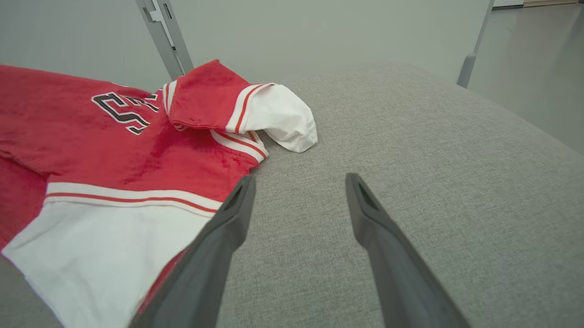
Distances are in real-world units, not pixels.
Point (x=122, y=45) and point (x=366, y=303) are 80 cm apart.
The depth of point (x=340, y=114) is 29 cm.
Seen from the camera, point (x=169, y=35) lies at a depth of 61 cm.
Point (x=464, y=244) sits 16 cm from the camera.
Point (x=87, y=305) lies at roughly 15 cm from the camera.
Measured point to point, point (x=338, y=198) and point (x=87, y=305) are 20 cm apart.
Measured from the camera, the closer of point (x=338, y=198) and point (x=122, y=45) is point (x=338, y=198).
